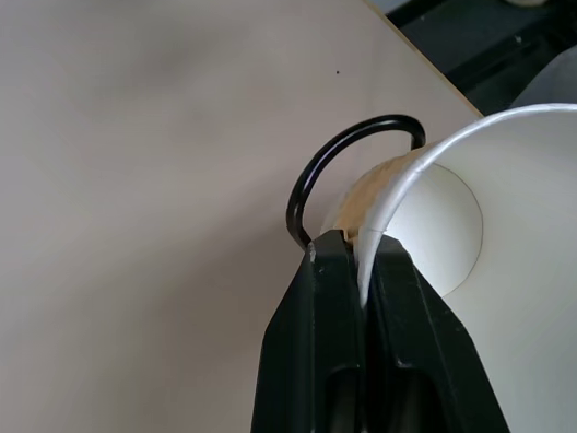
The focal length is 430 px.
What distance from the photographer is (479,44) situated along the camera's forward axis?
37.66 inches

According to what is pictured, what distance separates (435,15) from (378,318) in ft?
3.552

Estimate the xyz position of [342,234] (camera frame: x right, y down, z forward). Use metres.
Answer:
(0.011, 0.004, 0.086)

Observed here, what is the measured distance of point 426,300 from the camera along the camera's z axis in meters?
0.067

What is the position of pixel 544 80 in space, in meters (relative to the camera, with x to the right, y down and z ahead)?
(0.271, -0.144, 0.442)

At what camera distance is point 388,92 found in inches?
11.35

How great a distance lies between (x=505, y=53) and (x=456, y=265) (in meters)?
0.978

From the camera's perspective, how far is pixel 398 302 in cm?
6.7

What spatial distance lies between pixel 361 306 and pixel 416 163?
0.028 m

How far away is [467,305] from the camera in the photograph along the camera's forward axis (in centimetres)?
15.4

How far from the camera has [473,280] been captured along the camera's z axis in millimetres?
157

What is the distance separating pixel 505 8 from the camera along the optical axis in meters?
0.962

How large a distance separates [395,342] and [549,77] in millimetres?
485

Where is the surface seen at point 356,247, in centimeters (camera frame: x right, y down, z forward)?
(1.2, 0.6, 7.7)

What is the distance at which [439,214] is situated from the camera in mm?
157

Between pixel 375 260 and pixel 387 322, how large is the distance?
0.013 m

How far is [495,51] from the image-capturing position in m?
0.950
